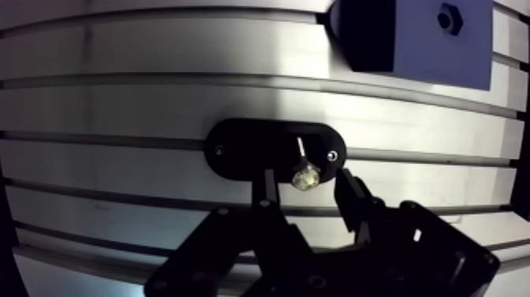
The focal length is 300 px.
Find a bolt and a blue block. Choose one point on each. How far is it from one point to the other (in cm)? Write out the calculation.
Bolt: pixel (305, 178), depth ≈ 18.0 cm
Blue block: pixel (426, 48), depth ≈ 13.9 cm
Gap in the image plane ≈ 9.6 cm
Depth gap = 18.0 - 13.9 = 4.1 cm
Total distance = √(gap in the image plane² + depth gap²) = √(9.6² + 4.1²) = 10.4 cm
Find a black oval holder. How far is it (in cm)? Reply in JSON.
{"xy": [252, 146], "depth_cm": 21.4}
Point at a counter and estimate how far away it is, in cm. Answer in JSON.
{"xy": [118, 103], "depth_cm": 21.9}
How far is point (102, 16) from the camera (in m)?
0.206
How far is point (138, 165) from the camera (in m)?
0.231
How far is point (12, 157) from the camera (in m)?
0.232
